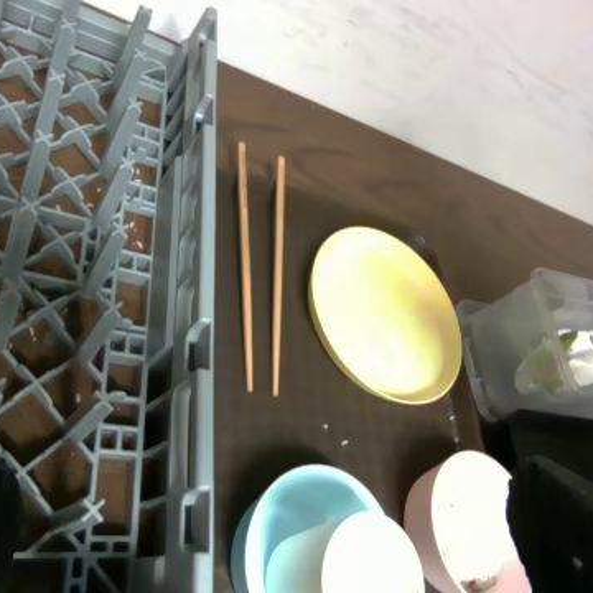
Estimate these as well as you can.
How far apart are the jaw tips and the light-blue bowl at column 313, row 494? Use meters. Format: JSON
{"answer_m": 0.304}
